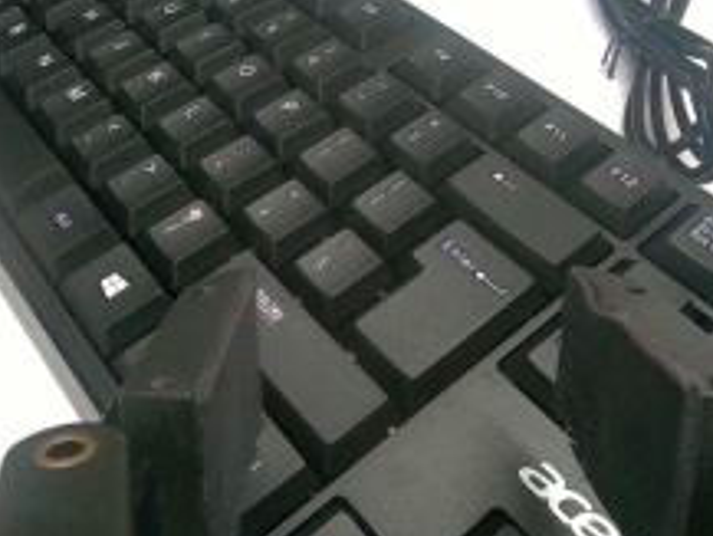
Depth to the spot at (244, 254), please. I'd say 14.8 centimetres.
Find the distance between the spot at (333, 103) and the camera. That's 17.7 centimetres.
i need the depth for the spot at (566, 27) The camera is 22.7 centimetres from the spot at (566, 27).
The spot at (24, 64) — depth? 19.2 centimetres.
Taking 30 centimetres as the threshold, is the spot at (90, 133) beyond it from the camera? no
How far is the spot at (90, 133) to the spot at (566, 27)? Somewhere around 14.8 centimetres.
